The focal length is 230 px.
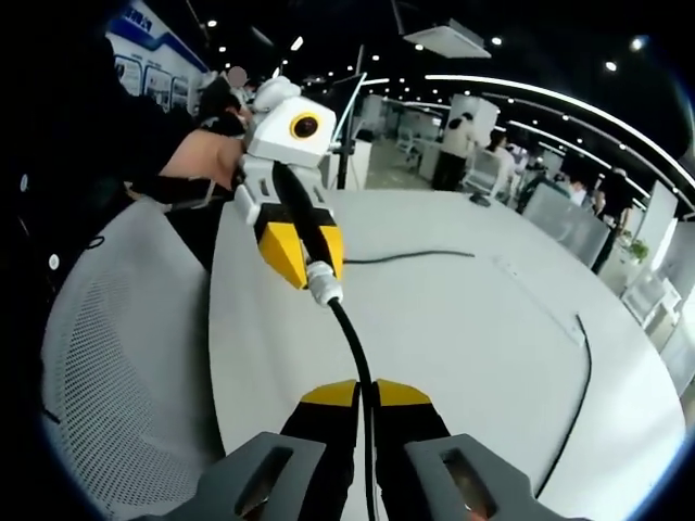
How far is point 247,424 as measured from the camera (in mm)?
170

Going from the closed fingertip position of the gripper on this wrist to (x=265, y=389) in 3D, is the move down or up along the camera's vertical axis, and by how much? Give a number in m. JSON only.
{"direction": "down", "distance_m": 0.064}

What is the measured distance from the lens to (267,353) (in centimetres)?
24.2

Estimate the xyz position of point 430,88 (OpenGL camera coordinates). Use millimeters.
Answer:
(1853, 4558, -4236)

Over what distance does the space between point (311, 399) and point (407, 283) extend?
0.314 meters

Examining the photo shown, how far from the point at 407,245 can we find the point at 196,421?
0.474 meters

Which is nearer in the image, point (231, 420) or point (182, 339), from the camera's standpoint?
point (231, 420)

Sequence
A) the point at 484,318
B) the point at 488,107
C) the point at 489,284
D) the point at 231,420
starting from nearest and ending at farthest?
the point at 231,420 → the point at 484,318 → the point at 489,284 → the point at 488,107

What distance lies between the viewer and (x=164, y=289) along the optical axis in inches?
9.27

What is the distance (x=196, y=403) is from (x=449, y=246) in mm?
545

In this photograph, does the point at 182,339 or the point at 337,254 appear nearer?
the point at 337,254

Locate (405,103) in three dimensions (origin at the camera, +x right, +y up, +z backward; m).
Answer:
(1.174, 3.996, -4.400)

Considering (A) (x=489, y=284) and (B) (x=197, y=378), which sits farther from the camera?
(A) (x=489, y=284)

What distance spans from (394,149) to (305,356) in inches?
201.01

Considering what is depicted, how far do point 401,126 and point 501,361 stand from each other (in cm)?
557.0

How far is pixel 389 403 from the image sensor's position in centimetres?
8.1

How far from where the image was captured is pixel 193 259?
1.097ft

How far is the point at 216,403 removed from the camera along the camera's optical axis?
0.179m

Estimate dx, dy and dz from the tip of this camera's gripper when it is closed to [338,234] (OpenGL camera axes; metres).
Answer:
(-0.019, 0.091, -0.062)

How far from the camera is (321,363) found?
0.803 feet

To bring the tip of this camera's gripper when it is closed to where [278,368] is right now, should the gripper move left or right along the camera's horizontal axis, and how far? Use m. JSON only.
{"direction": "left", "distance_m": 0.091}

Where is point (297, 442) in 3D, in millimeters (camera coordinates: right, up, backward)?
(-17, -50, -52)

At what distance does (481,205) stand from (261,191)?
92.3cm

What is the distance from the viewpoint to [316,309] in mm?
308

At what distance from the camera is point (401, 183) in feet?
11.519

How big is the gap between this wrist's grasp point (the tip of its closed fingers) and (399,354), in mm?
154

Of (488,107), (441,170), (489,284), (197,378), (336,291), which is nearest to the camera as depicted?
(336,291)
